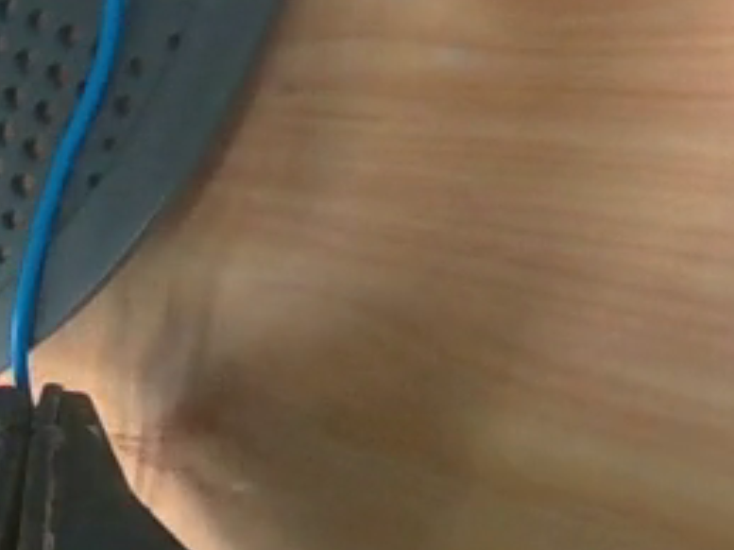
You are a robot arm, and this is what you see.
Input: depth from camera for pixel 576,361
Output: 10.8 cm.
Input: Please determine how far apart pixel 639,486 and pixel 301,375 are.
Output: 4.0 cm.
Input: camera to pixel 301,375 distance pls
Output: 13.2 cm.
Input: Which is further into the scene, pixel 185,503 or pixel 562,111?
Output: Pixel 185,503.
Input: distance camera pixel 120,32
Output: 13.7 cm.
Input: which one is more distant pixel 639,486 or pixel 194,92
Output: Pixel 194,92.
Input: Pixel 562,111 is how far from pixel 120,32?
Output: 5.4 cm.
